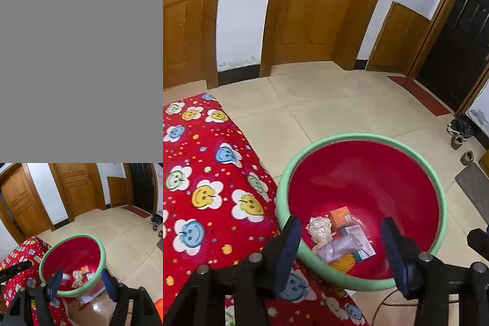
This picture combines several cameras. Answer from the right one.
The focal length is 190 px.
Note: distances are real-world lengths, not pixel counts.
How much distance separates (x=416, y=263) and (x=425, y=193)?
0.819ft

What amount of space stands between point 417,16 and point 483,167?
1762 mm

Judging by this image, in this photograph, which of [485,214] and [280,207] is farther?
[485,214]

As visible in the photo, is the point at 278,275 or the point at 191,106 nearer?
the point at 278,275

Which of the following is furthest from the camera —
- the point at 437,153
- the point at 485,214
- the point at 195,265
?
the point at 437,153

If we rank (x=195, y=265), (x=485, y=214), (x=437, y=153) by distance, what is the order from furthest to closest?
(x=437, y=153) > (x=485, y=214) > (x=195, y=265)

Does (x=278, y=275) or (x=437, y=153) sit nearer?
(x=278, y=275)

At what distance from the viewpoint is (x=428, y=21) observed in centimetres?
157.6

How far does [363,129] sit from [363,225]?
87.0cm

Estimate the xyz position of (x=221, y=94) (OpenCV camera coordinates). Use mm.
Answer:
(-772, -500, 1171)

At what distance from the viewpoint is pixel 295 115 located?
3.823 feet

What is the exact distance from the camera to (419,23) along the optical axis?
156.5 cm

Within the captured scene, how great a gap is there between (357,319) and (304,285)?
97mm

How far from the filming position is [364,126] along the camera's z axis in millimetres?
1234

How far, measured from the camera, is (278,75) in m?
1.463

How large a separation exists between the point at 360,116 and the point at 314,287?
125.9 cm

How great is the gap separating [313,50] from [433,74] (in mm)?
1544

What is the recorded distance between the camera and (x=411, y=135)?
4.256ft

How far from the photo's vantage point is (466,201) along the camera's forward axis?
97.5cm

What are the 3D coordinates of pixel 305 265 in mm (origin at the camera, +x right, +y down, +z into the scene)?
(-23, 106, 178)

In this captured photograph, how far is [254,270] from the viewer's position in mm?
66

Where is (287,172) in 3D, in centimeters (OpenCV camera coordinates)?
(-5.0, 1.2, 24.3)

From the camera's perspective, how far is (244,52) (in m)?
1.152
